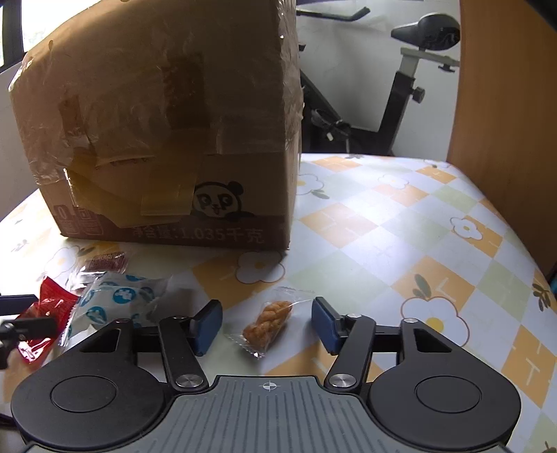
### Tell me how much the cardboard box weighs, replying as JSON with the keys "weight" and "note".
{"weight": null, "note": "The weight of the box can't be told from a photo."}

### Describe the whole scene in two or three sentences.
A brown cardboard box with tape on it stands on a table covered with a checked, fruit-patterned cloth, with several small packets lying in front of it. Black gripper fingers reach in from the bottom of the view, with one packet between their tips. Behind the table are a pale wall, a wooden panel and part of what looks like an exercise bike.

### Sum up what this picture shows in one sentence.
A black robotic gripper is positioned around a small clear-and-brown packet on a patterned tablecloth, near other packets and a large cardboard box.

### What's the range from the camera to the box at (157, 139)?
Looking through the camera, the box at (157, 139) is about 160 millimeters away.

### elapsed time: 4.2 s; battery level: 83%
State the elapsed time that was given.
The elapsed time given is 4.2 s.

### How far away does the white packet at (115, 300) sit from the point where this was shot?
Measured from the camera, the white packet at (115, 300) is 146 millimeters away.

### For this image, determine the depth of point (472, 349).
The camera is separated from point (472, 349) by 127 millimeters.

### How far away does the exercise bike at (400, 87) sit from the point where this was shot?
The exercise bike at (400, 87) sits 637 millimeters from the camera.

